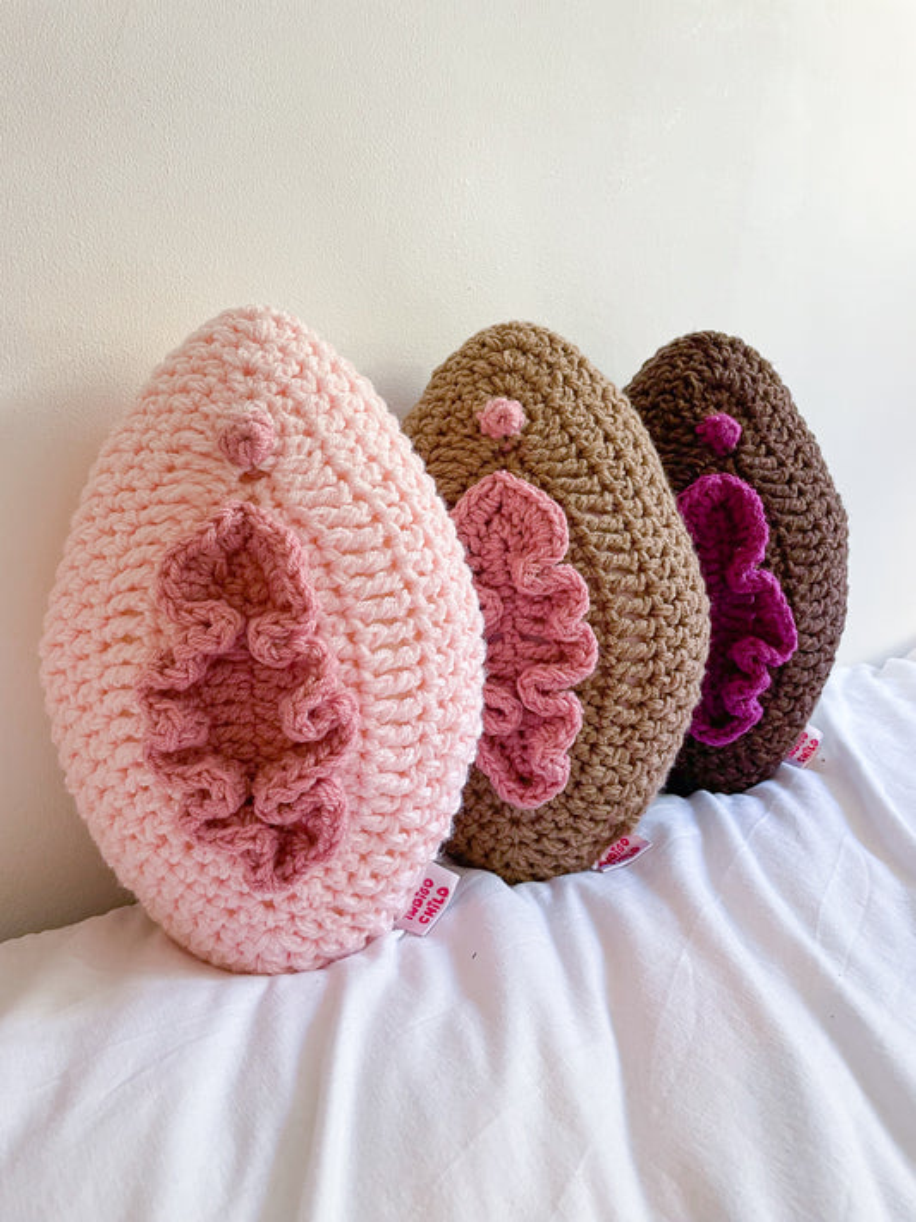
The pink ruffled center at (250,698) is how far from the camera (millimetres)? Just the number. 615
The pink fabric tag at (430,899) is how far from the camera (millimetres)? Just the number. 692
The pink crochet pillow at (263,653) is how far from the camera (millimetres)? Just the number. 599
Give me the width of the pink ruffled center at (250,698), please. I need it in millimetres. Just the number. 86
Measure the pink crochet pillow at (263,653) for me, longest side. I need it in millimetres. Just the number. 294
How long do you think the pink fabric tag at (430,899) is (millimetres)? Just the number. 36
What would you say the width of the pink crochet pillow at (263,653) is (millimetres)? Just the number. 193
length the pink ruffled center at (250,698) please
I need it in millimetres. Just the number. 165
